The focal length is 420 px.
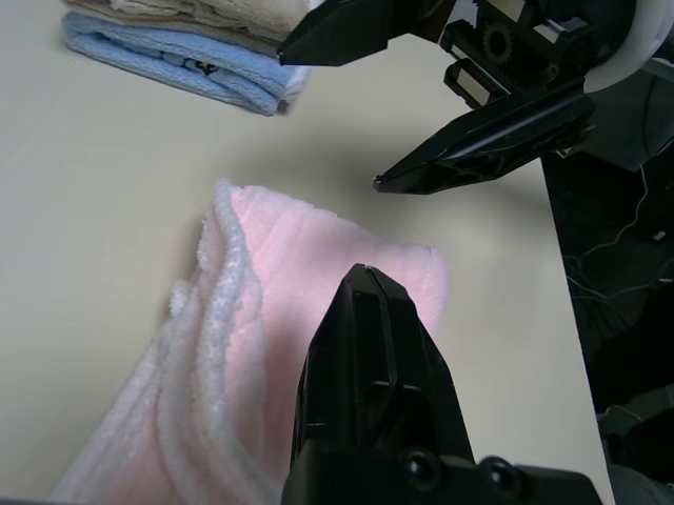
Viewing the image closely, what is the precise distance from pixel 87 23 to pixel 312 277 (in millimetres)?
234

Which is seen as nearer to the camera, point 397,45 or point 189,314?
point 189,314

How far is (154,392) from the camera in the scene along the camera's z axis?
157 millimetres

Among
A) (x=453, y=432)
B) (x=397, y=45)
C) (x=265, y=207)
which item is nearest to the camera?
(x=453, y=432)

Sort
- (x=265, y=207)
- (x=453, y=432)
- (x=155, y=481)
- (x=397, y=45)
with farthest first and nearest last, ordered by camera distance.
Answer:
(x=397, y=45)
(x=265, y=207)
(x=155, y=481)
(x=453, y=432)

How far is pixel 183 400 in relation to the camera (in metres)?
0.149

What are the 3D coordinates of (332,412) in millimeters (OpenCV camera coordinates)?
(-1, 30, 80)

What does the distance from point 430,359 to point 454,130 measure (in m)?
0.082

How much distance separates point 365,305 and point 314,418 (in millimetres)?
31

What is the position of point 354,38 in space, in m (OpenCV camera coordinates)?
(0.008, -0.098, 0.186)

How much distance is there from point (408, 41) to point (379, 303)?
1.376 feet

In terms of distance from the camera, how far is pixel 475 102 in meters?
0.188

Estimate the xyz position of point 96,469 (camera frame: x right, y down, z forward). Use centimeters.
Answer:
(-8.1, 7.3, 14.0)

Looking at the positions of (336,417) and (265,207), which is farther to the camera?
(265,207)

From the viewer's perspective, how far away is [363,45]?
19.2cm

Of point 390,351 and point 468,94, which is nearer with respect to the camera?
point 390,351

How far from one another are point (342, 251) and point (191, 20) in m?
0.191

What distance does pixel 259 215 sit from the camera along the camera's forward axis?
0.705 ft

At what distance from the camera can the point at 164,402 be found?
0.151 m

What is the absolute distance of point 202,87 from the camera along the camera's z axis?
291 mm

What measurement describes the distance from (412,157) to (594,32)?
0.279ft

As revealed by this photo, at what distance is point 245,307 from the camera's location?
162mm

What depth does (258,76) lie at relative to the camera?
28.2 cm
